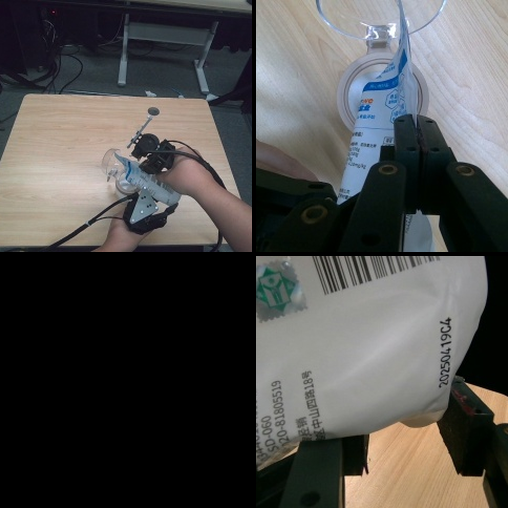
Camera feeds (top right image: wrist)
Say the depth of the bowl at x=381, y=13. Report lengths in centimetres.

28.4

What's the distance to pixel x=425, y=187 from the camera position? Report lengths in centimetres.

8.5

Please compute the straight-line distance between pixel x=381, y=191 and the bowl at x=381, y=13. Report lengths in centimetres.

27.1

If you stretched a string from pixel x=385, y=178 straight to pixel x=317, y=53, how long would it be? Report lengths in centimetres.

24.6

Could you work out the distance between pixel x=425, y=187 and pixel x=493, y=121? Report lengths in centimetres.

25.0

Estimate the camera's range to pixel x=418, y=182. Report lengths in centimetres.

8.6

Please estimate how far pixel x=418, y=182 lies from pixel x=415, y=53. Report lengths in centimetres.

23.4

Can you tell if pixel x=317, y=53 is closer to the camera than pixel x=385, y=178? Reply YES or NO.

NO

